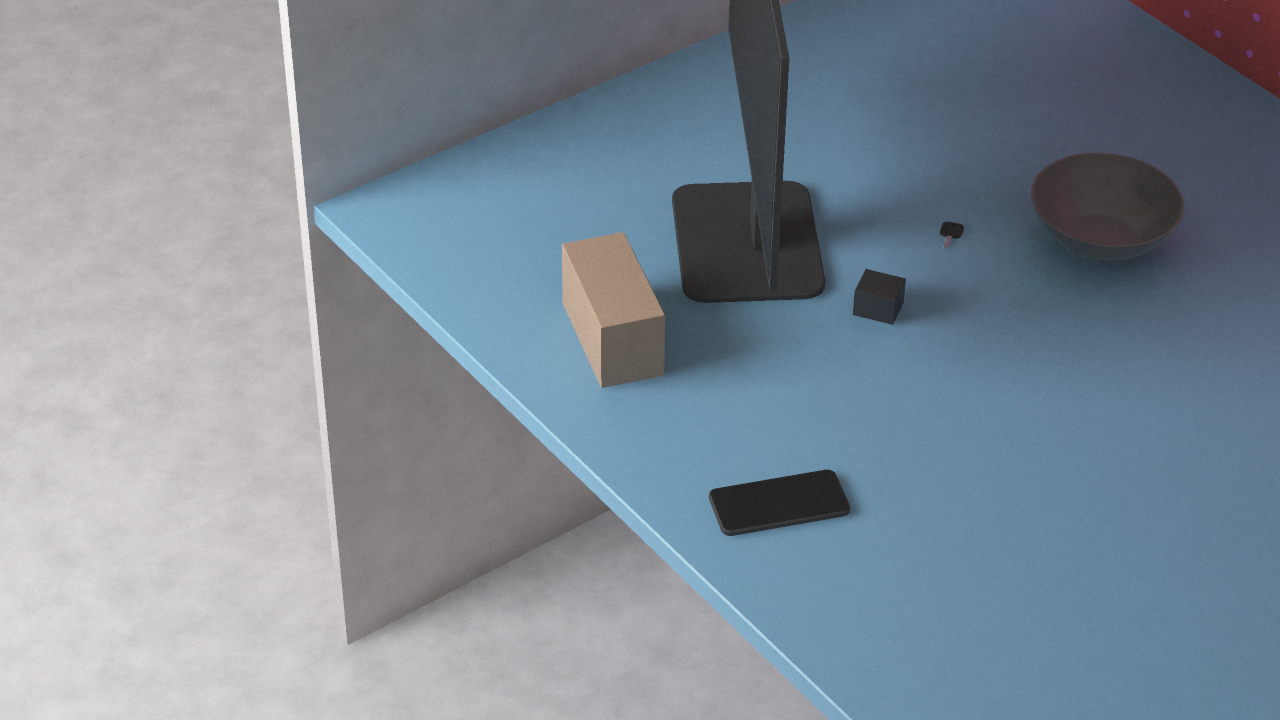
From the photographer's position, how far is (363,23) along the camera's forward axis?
3.194m

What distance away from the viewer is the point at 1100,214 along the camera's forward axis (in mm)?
3302

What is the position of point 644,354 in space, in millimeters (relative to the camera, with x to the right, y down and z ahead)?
(5, -6, 3049)

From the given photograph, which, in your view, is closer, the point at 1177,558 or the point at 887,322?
the point at 1177,558

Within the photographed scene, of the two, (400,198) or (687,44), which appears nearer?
(400,198)

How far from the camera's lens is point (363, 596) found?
3789 millimetres

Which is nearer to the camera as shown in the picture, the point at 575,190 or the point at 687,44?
the point at 575,190

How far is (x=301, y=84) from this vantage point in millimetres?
3187

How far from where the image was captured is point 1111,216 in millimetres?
3300

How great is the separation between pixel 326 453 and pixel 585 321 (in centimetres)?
64.8

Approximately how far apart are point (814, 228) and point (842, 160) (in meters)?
0.156

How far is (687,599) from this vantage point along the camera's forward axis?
3.900 metres

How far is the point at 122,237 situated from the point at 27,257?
159mm

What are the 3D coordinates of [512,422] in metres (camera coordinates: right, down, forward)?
(-0.179, 0.088, 3.779)

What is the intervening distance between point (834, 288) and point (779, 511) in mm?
393

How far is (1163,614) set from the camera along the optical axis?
9.212ft

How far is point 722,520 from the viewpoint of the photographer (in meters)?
2.894

